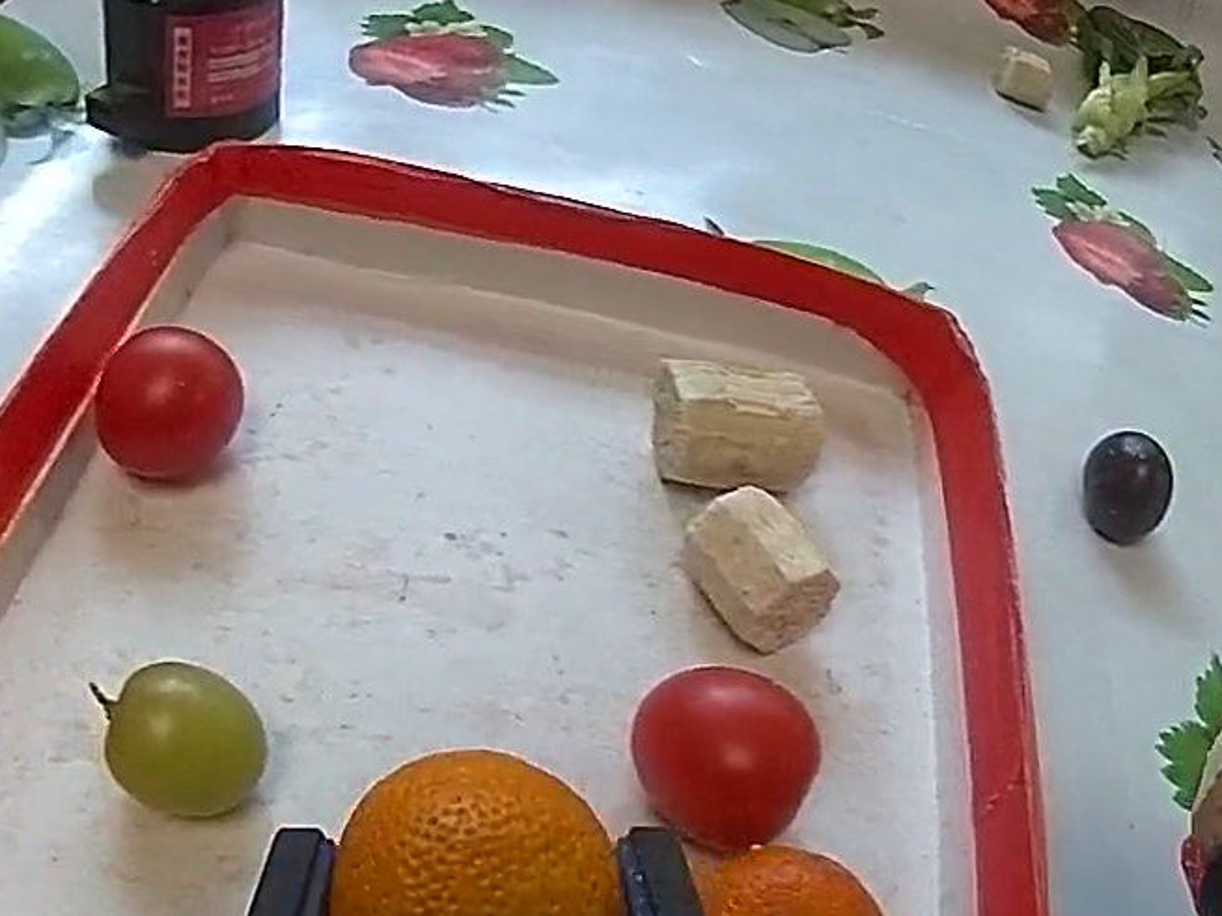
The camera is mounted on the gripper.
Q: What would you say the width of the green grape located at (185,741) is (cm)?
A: 2.8 cm.
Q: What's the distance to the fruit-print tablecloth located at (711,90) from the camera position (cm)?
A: 40.7 cm.
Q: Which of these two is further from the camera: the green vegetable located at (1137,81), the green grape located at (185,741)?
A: The green vegetable.
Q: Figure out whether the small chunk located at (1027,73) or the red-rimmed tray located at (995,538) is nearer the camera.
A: The red-rimmed tray.
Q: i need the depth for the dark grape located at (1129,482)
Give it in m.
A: 0.265 m.
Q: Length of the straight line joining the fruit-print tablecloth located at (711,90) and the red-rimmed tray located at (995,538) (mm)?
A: 248 mm.
